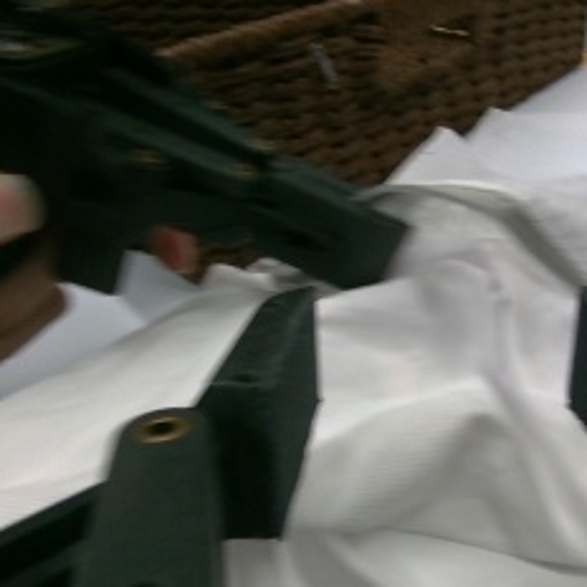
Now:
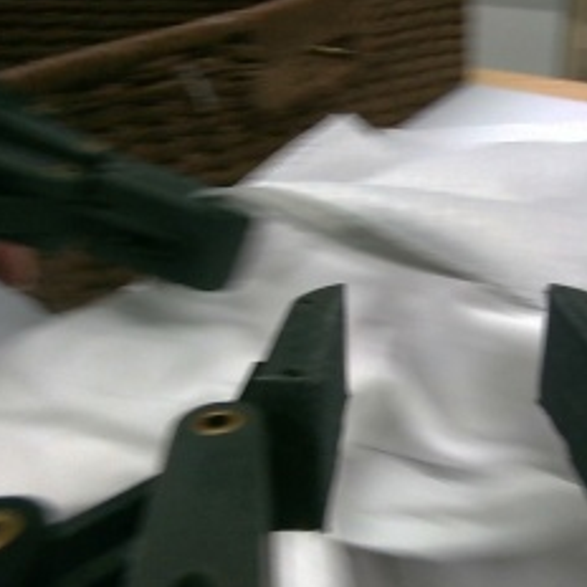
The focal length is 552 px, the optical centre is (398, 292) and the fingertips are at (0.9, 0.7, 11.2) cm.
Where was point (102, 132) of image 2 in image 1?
[240, 108]
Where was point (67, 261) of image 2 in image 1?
[213, 246]
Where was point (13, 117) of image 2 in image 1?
[196, 114]
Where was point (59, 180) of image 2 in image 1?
[237, 179]
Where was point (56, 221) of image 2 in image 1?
[228, 217]
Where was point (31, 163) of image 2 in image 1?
[215, 162]
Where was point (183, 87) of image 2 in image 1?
[313, 65]
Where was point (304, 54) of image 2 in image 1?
[425, 35]
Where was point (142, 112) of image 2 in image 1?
[274, 89]
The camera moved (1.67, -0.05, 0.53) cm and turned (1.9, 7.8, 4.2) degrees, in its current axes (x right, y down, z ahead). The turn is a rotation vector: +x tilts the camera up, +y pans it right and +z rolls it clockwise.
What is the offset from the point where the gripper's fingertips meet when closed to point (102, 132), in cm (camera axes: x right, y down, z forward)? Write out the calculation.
Match in image 1: (240, 108)
Lens distortion: small
Corrected for the turn = (240, 108) rotated by (-1.9, -7.8, -4.2) degrees = (144, 135)
Disparity in x = 144 − 102 = 42 px
Pixels from centre = 144 − 398 = -254 px
Depth = (focal length × move right − pixels from centre × move ahead) / disparity = (552 × 1.67 − (-254) × 0.53) / 42 = (921.84 − (-134.62)) / 42 = 1056.46 / 42 = 25.2 cm
Right of the camera = (x − centre x) × depth / focal length = (102 − 398) × 25.2 / 552 = -13.5 cm
Down from the camera = (y − centre y) × depth / focal length = (132 − 292) × 25.2 / 552 = -7.3 cm
Offset = (right, down, depth) − fingertips = (-13.5, -7.3, 25.2) − (0.9, 0.7, 11.2) = (-14.4, -8.0, 14.0) cm
If I closed now, would that point be between the fingertips? no
